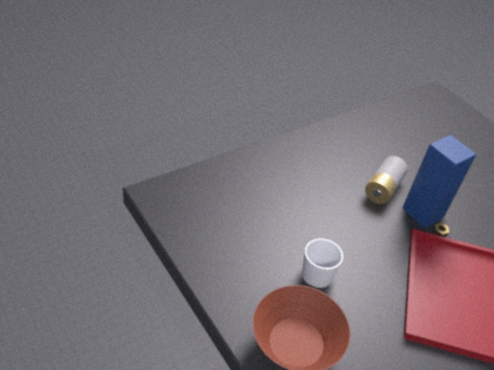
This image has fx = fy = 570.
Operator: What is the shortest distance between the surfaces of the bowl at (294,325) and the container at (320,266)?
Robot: 1.1 inches
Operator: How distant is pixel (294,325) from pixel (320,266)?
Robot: 3.3 inches
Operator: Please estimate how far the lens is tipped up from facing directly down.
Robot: 46°
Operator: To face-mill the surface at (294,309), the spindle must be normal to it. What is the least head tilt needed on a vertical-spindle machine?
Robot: 56°
